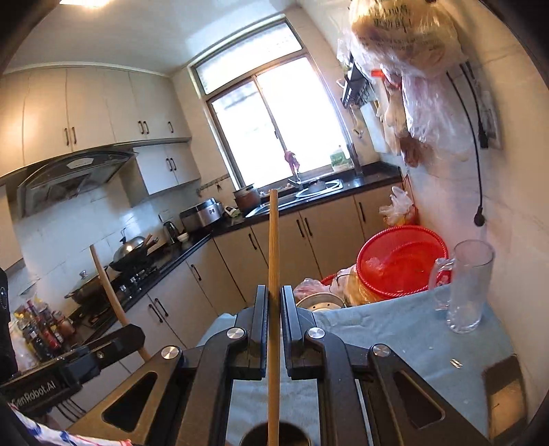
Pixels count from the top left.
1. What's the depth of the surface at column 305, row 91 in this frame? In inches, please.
59.7
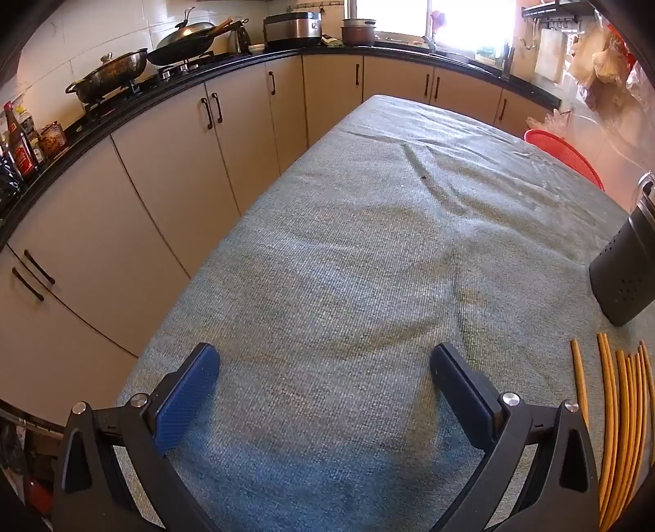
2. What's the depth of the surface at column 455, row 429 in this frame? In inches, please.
3.4
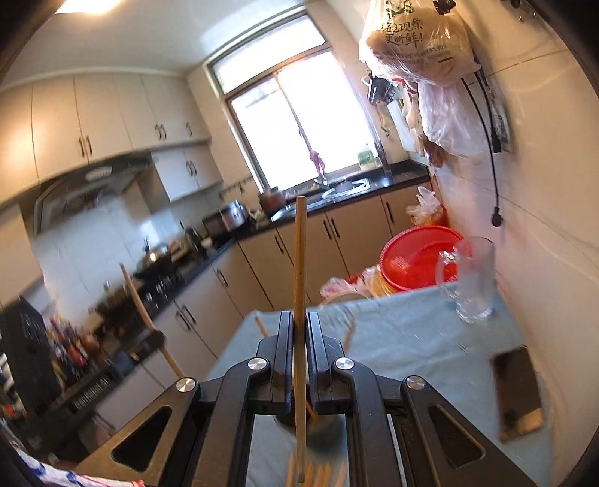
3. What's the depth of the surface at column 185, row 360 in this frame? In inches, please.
41.7
